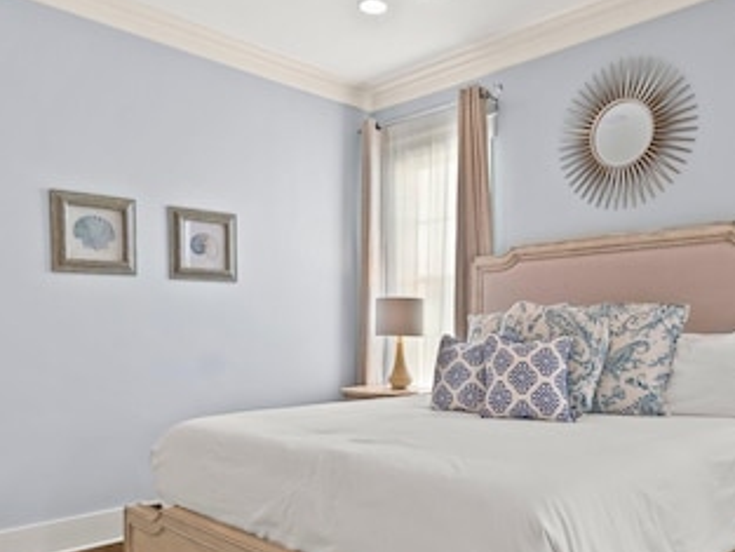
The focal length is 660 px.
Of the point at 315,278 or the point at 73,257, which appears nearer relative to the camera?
the point at 73,257

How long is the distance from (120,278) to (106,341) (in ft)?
1.13

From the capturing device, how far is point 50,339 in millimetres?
3460

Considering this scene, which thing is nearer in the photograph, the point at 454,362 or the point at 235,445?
the point at 235,445

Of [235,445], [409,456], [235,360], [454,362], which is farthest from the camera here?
[235,360]

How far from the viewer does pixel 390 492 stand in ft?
5.11

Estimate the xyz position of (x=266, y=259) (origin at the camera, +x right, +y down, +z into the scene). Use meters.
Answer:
(-0.62, -0.09, 4.35)

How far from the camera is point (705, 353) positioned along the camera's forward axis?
251cm

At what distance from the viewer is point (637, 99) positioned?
334cm

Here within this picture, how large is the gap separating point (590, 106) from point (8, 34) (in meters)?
2.88

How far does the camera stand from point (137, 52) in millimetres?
3875

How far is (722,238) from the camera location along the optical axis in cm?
286

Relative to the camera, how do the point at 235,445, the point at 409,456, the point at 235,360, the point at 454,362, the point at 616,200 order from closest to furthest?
the point at 409,456 < the point at 235,445 < the point at 454,362 < the point at 616,200 < the point at 235,360

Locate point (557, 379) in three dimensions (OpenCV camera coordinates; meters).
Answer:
(0.74, 0.40, 2.44)

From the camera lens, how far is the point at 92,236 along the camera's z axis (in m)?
3.64

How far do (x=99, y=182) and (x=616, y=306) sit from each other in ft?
8.85

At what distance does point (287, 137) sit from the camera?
4512 millimetres

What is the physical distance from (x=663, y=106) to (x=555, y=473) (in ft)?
7.99

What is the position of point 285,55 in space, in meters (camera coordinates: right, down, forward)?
(-0.48, -1.36, 4.38)

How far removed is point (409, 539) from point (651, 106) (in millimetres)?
2688

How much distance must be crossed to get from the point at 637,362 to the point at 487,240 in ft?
5.09

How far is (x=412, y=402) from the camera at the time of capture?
301 cm

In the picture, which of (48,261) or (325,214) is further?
(325,214)
